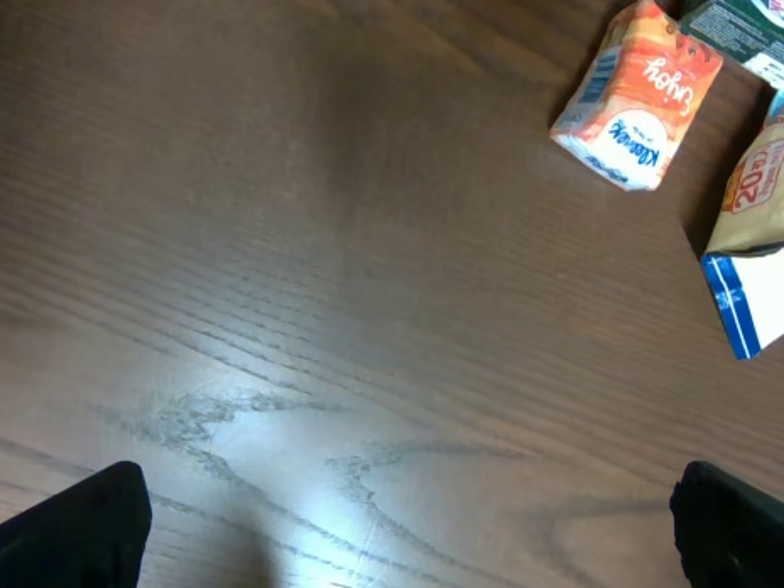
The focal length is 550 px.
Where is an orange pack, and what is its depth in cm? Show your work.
Position in the image: (622, 124)
Opposite edges: (592, 67), (689, 122)
Span in the image = sqrt((689 - 592)^2 + (122 - 67)^2) = 112 px
True span: about 5.2 cm
Distance = focal length * true span / span in the image = 550 * 5.2 / 112 = 25.5 cm
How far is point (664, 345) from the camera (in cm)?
30.5
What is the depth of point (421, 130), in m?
0.268
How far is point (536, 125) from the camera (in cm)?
27.6
